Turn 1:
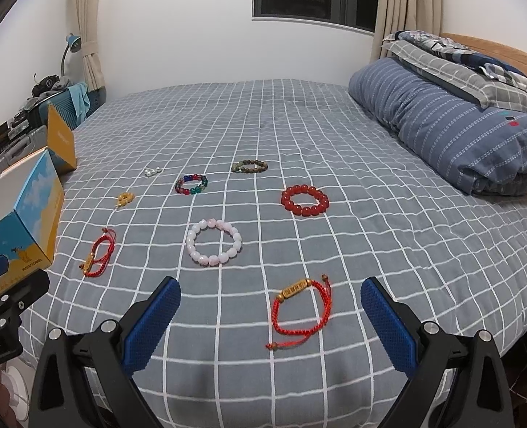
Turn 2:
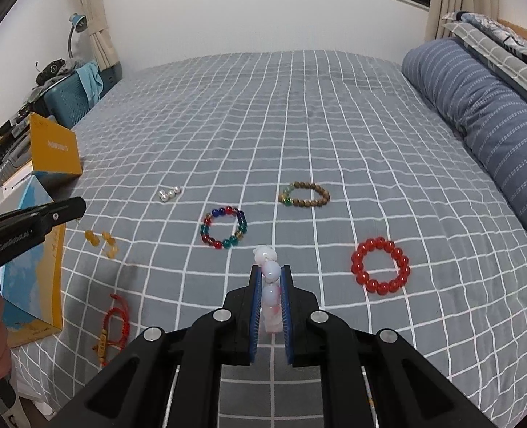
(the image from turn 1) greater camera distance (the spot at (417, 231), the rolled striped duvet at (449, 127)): The rolled striped duvet at (449, 127).
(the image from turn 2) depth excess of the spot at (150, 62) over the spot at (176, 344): 839mm.
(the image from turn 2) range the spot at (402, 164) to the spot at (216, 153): 348mm.
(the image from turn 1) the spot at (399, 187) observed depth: 365mm.
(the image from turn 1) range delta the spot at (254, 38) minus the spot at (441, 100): 527mm.
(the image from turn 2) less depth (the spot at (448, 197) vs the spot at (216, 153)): The spot at (448, 197).
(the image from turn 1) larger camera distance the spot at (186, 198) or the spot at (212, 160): The spot at (212, 160).
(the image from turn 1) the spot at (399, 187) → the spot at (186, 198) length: 381mm.
